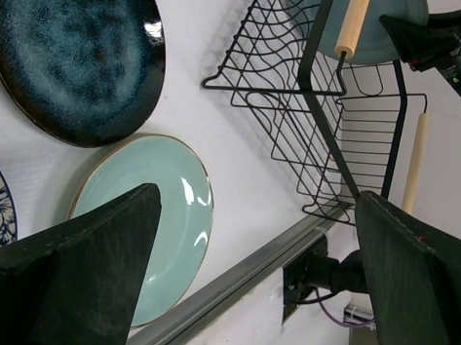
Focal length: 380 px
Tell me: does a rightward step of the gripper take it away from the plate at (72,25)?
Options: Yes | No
Yes

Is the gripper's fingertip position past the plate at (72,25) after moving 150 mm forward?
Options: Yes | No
No

